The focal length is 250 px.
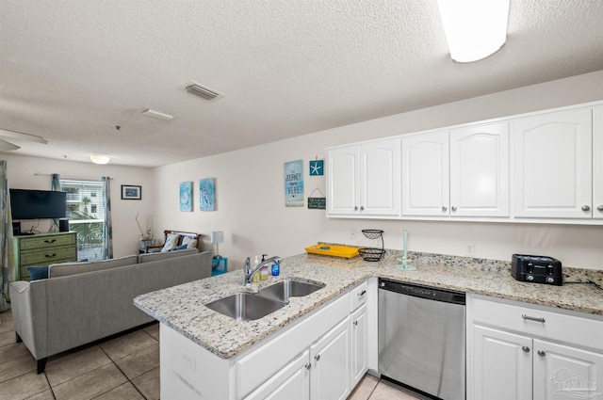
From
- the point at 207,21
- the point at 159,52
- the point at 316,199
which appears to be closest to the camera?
the point at 207,21

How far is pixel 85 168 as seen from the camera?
17.6 feet

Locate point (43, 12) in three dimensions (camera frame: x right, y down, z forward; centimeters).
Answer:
(-124, -90, 121)

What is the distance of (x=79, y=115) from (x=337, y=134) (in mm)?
2787

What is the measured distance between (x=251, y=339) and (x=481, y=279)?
178 centimetres

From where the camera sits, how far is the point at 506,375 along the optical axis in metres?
1.62

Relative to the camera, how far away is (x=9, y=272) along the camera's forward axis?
3818 millimetres

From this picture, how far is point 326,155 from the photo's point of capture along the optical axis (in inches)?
111

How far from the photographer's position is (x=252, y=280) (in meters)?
1.88

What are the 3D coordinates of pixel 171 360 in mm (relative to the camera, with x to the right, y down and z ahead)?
(-687, 854, 1331)

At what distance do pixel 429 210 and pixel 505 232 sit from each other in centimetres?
64

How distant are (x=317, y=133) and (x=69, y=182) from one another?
5398 millimetres

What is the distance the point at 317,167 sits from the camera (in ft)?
10.6

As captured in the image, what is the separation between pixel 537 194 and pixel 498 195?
214 mm

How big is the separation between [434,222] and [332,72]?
66.5 inches

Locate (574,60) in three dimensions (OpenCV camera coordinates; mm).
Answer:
(1826, -933, 1681)

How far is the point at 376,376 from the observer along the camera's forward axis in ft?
7.16

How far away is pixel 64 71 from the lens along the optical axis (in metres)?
1.73

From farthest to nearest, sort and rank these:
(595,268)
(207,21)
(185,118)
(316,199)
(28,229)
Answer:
(28,229), (316,199), (185,118), (595,268), (207,21)

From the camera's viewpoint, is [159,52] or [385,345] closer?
[159,52]

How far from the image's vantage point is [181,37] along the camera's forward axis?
55.4 inches

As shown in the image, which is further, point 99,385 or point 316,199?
point 316,199
